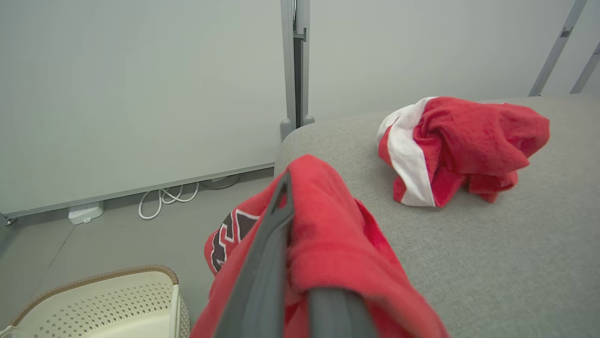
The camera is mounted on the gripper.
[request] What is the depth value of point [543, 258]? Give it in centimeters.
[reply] 20.6 centimeters.
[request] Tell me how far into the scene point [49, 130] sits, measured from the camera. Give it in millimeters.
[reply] 564 millimeters.
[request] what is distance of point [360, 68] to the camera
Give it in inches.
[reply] 28.3 inches.
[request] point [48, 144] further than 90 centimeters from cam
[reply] No.
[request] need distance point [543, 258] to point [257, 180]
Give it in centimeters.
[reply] 77.7 centimeters.
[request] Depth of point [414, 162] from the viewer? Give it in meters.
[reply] 0.245 meters.
